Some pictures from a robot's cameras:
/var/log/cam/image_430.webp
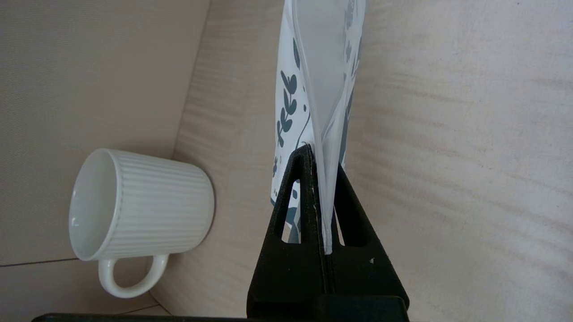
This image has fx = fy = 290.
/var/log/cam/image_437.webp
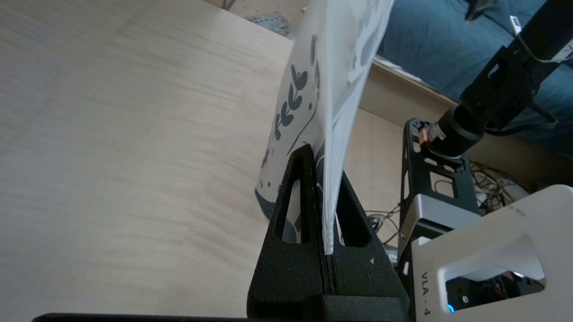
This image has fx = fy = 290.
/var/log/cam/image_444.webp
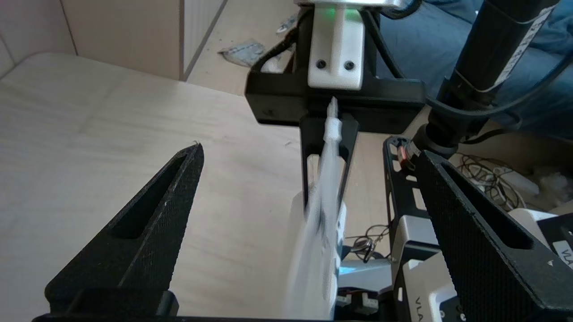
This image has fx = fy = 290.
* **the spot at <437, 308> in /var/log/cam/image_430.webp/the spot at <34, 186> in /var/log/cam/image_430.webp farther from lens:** The spot at <34, 186> in /var/log/cam/image_430.webp.
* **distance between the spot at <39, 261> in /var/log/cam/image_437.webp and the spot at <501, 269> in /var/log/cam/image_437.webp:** 0.520 metres.
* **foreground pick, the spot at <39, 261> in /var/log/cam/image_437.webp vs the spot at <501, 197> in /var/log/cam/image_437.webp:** The spot at <39, 261> in /var/log/cam/image_437.webp.
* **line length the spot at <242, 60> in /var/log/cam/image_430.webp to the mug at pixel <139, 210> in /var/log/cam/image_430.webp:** 0.173 metres.
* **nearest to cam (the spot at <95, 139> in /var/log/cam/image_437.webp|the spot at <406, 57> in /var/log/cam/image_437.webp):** The spot at <95, 139> in /var/log/cam/image_437.webp.
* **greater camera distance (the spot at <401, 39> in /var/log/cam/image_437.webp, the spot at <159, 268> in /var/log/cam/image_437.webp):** The spot at <401, 39> in /var/log/cam/image_437.webp.
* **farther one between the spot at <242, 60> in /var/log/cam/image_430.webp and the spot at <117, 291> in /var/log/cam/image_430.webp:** The spot at <242, 60> in /var/log/cam/image_430.webp.
